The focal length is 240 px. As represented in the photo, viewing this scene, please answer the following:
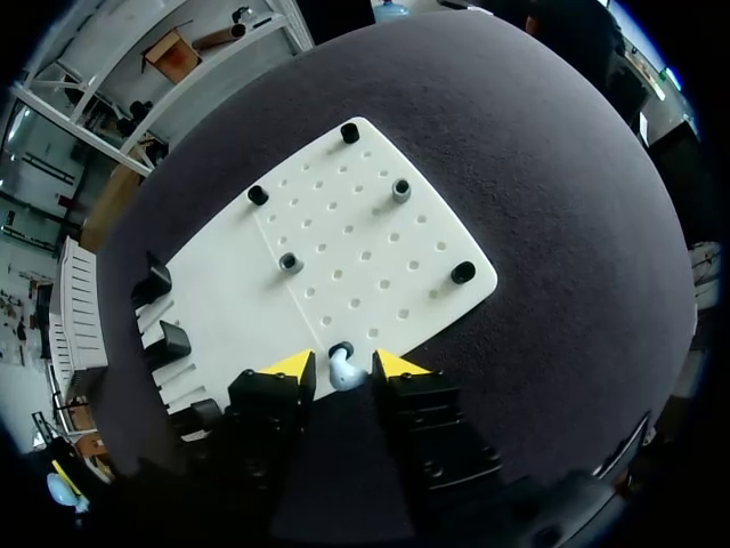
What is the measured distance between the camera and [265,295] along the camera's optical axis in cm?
15.1

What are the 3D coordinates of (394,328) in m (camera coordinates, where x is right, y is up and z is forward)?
(0.024, -0.035, 0.131)

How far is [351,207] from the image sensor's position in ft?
0.493

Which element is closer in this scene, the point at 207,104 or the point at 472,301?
the point at 472,301

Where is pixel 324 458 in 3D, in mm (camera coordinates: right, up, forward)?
(-18, -133, 127)

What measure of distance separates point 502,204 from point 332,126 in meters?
0.145

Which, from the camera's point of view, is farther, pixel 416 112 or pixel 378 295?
pixel 416 112

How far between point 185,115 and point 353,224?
1.830 m

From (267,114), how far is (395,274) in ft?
0.663

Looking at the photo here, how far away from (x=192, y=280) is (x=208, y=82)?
1.702 metres

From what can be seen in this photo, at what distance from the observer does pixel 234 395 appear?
68 mm

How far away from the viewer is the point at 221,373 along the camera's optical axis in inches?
5.82

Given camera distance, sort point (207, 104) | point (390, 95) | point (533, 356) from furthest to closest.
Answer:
point (207, 104), point (390, 95), point (533, 356)

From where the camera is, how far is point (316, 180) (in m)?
0.160

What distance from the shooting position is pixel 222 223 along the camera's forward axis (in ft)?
0.562

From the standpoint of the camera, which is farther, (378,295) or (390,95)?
(390,95)

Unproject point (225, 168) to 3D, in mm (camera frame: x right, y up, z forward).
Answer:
(-120, 94, 194)

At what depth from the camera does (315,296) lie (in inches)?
5.67

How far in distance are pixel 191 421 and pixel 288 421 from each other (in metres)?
0.142

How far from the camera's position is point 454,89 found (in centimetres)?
16.2

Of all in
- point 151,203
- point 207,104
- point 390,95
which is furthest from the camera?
point 207,104

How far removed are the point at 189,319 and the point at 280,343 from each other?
0.089 m

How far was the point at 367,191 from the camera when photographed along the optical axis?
0.493 feet
